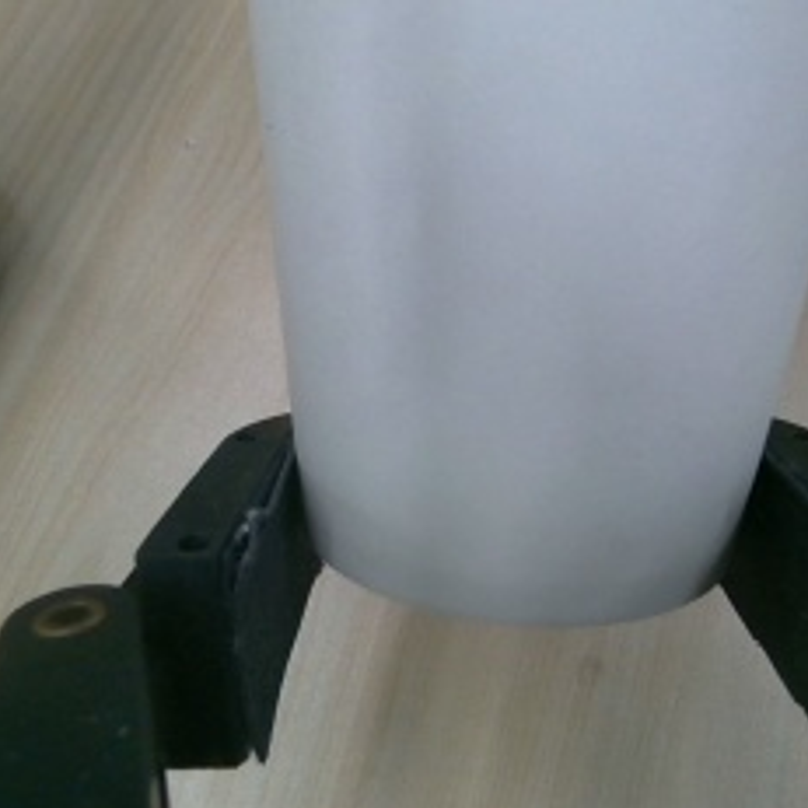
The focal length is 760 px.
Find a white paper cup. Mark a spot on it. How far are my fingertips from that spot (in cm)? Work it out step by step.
Where the fingertips would meet: at (509, 470), depth ≈ 11.4 cm
White paper cup: at (554, 166), depth ≈ 5.3 cm
Forward = object depth - fingertip depth = 5.3 - 11.4 = -6.1 cm
Right of the fingertips ≈ -0.2 cm
Down from the fingertips ≈ -2.5 cm
Distance = sqrt(forward^2 + right^2 + down^2) = sqrt((-6.1)^2 + (-0.2)^2 + (-2.5)^2) = 6.6 cm
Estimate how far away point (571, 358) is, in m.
0.06
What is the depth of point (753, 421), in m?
0.07
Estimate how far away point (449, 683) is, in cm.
15.8
